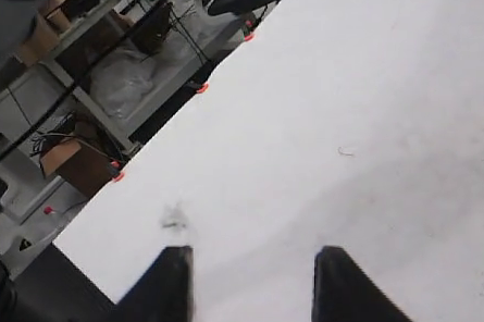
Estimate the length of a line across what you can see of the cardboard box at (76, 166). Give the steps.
Real size ≈ 19.5 cm
Edge pixels: (68, 182), (87, 145)
Apparent size = √((87 − 68)² + (182 − 145)²) = 42 px
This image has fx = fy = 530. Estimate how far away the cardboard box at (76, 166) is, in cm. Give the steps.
Depth = focal length × real size / apparent size = 530 × 19.5 / 42 = 246.1 cm
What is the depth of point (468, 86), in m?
0.500
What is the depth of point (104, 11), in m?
2.321
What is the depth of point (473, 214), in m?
0.393
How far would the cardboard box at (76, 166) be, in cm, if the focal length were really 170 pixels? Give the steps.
Depth = focal length × real size / apparent size = 170 × 19.5 / 42 = 78.9 cm
